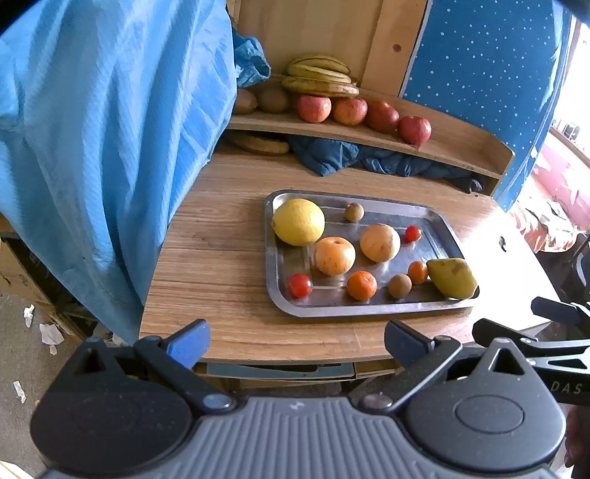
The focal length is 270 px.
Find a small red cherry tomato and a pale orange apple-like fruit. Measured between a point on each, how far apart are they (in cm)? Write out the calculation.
Small red cherry tomato: at (299, 286), depth ~ 27.9 cm
Pale orange apple-like fruit: at (335, 255), depth ~ 29.1 cm
Difference in the image plane ~ 4.9 cm
Depth difference = 29.1 - 27.9 = 1.2 cm
Distance = sqrt(difference in the image plane**2 + depth difference**2) = sqrt(4.9**2 + 1.2**2) = 5.0 cm
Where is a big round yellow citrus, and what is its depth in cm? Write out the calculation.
Pixel: (298, 221)
Edges: (282, 240), (316, 204)
Size in pixels = sqrt((316 - 282)**2 + (240 - 204)**2) = 50 px
Actual size ~ 6.0 cm
Distance from the camera = focal length * actual size / size in pixels = 270 * 6.0 / 50 = 32.4 cm
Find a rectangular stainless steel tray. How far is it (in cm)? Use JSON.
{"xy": [275, 287], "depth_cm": 27.7}
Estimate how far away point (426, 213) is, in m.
0.434
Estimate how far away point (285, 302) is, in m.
0.268
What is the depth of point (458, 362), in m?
0.078
